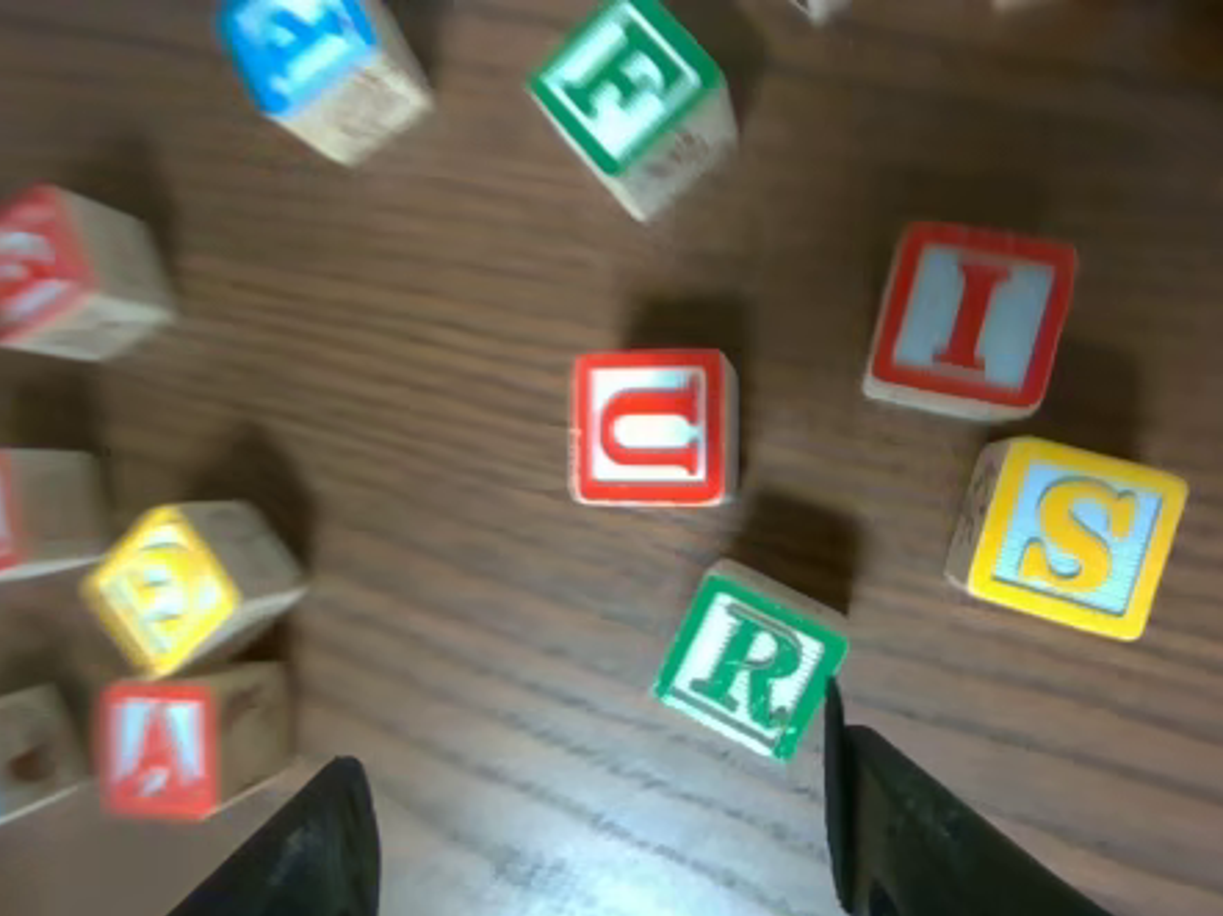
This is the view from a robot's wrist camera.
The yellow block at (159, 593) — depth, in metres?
~0.205 metres
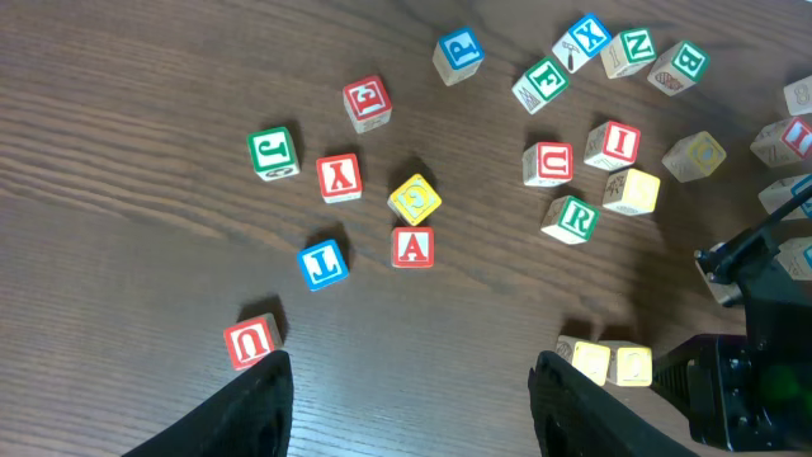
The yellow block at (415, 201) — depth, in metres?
~0.316 metres
